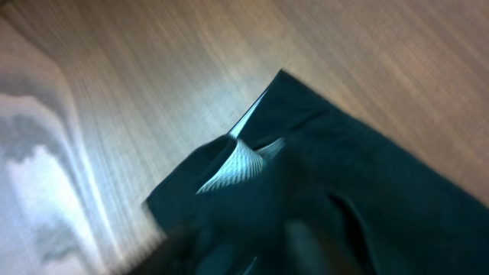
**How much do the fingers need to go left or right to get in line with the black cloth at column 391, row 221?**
0.157 metres right.

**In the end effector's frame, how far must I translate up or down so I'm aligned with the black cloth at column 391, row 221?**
0.124 metres down.

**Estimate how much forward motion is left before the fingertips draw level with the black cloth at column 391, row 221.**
0.127 metres.

